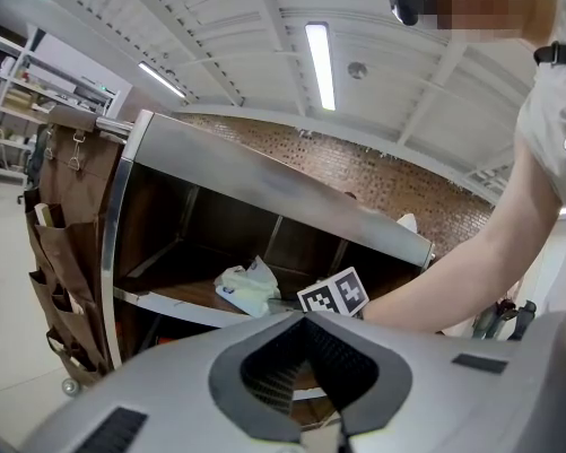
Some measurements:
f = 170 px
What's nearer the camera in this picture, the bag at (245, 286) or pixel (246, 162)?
pixel (246, 162)
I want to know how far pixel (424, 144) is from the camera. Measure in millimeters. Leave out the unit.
1965
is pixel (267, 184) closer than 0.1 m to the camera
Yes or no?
No.
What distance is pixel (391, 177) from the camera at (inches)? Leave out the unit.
84.2
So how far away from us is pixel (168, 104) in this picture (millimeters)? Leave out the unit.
3102
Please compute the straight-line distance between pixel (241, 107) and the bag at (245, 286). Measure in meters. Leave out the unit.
3.582
